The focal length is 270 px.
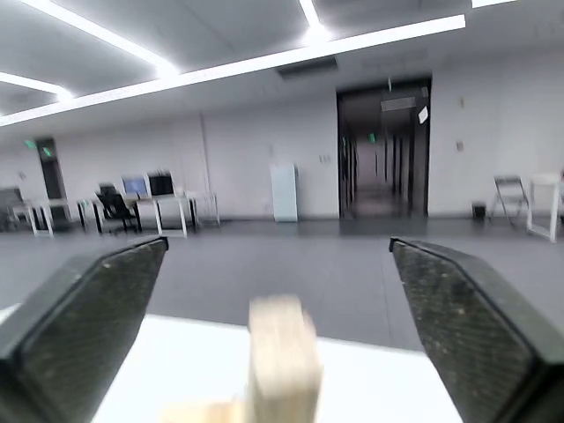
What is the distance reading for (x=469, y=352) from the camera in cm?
6.0

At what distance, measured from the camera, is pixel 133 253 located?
80 millimetres

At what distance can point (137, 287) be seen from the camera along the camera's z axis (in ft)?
0.266

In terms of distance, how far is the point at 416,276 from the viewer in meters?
0.081

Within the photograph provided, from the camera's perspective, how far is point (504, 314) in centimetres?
5.3

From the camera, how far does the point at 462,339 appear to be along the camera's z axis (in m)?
0.062

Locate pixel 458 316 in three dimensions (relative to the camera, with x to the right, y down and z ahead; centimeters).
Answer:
(4.2, 2.1, 6.4)

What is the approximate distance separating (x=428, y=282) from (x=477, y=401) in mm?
28

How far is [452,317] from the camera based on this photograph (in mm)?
66

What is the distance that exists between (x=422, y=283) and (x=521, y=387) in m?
0.033

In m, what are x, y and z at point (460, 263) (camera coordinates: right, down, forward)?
(0.045, 0.009, 0.067)

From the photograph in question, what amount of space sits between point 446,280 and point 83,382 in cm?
8.8

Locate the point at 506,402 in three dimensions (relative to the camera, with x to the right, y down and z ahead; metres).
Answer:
(0.043, 0.033, 0.050)

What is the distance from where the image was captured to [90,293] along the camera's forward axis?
0.061 metres

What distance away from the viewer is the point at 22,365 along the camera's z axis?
45 mm

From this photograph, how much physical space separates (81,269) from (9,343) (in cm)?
2.0
